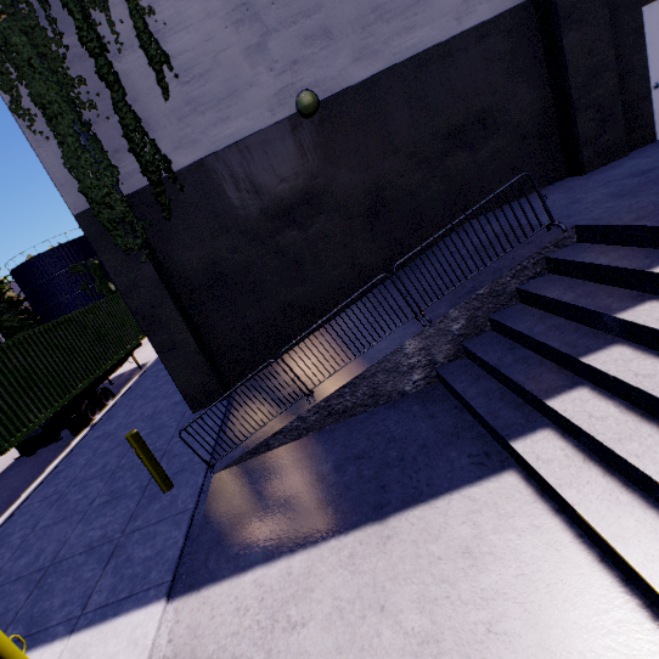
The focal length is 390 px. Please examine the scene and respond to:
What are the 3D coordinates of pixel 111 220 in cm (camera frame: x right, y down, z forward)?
(-437, -215, 766)

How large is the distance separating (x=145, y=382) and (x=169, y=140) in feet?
30.1

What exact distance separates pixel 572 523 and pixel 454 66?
336 inches

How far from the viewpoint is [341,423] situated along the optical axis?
245 inches

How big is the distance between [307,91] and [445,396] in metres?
6.23

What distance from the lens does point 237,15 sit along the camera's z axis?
25.1 ft

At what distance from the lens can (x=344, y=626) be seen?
3.18m

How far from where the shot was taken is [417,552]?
11.8 feet

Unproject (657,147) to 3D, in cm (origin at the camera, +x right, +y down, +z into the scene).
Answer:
(640, -353, 826)

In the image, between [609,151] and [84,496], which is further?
[609,151]

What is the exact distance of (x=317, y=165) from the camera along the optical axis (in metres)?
8.50

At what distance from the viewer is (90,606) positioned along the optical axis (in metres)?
4.44

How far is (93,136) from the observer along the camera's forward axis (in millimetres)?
7365

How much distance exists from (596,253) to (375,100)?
5.41m

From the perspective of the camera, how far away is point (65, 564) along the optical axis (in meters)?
5.43

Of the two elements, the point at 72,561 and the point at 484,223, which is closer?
the point at 72,561

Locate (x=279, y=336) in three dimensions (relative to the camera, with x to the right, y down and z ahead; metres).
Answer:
(-1.24, 0.19, 9.39)

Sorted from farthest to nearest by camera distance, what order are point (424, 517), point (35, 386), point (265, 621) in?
1. point (35, 386)
2. point (424, 517)
3. point (265, 621)

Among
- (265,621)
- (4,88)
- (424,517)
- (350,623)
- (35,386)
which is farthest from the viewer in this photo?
(35,386)

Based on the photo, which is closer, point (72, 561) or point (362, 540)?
point (362, 540)

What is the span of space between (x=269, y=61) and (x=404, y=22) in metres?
2.72

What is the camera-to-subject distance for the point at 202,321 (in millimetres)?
9086

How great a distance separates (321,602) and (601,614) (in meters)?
2.17
